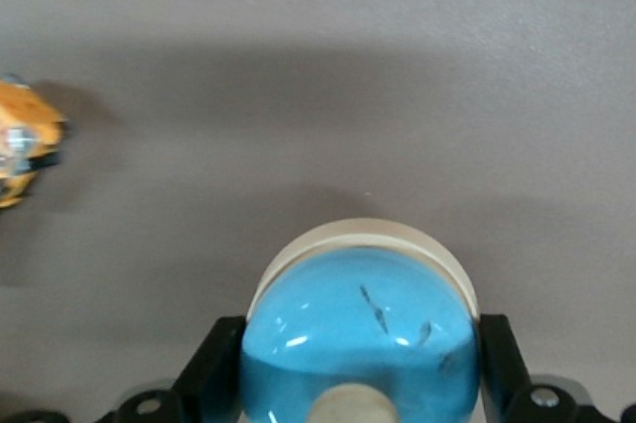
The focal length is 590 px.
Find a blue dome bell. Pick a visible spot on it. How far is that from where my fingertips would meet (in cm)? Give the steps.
Where the fingertips would meet: at (361, 340), depth ≈ 16.4 cm
Blue dome bell: at (360, 359), depth ≈ 12.1 cm
Ahead = object depth - fingertip depth = 12.1 - 16.4 = -4.3 cm
Right of the fingertips ≈ 0.3 cm
Down from the fingertips ≈ -1.2 cm
Distance = √(ahead² + right² + down²) = √((-4.3)² + 0.3² + (-1.2)²) = 4.5 cm
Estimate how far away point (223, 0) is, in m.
0.204
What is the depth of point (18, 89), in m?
0.198
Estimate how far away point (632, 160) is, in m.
0.215
